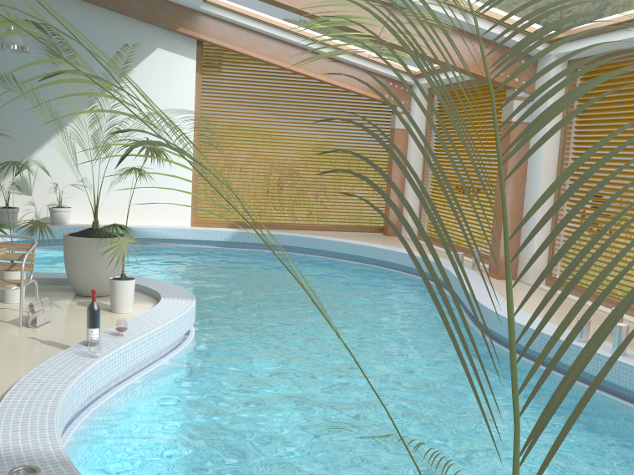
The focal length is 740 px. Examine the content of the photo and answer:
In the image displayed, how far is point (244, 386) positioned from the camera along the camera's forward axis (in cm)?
593

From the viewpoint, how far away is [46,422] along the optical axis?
4.03m

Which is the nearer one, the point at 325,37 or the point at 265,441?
the point at 265,441

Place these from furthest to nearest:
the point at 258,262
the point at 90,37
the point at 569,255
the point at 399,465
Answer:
the point at 569,255 → the point at 90,37 → the point at 258,262 → the point at 399,465

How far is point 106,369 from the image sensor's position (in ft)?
17.6

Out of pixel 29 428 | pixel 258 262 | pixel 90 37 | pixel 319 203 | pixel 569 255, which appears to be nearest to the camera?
pixel 29 428

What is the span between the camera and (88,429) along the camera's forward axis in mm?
4832

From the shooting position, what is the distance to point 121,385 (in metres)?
5.73

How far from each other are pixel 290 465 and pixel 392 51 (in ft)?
12.0

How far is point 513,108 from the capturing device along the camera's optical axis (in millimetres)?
10193

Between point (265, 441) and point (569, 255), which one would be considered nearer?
point (265, 441)

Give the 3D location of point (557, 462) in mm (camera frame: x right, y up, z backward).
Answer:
(1551, -1450, -4788)

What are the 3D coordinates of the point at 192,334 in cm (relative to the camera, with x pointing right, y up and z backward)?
(-126, -98, -743)

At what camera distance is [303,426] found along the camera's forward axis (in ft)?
16.8

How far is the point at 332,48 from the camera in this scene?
561 inches

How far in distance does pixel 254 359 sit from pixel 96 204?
101 inches

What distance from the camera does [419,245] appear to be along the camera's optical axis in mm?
1112

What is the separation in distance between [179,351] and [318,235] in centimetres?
806

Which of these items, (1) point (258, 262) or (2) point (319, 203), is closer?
(1) point (258, 262)

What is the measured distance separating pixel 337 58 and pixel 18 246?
9112 millimetres

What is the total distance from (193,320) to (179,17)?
833cm

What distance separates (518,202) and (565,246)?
9573 mm

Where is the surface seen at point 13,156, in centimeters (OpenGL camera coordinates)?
(-571, 152, -1383)
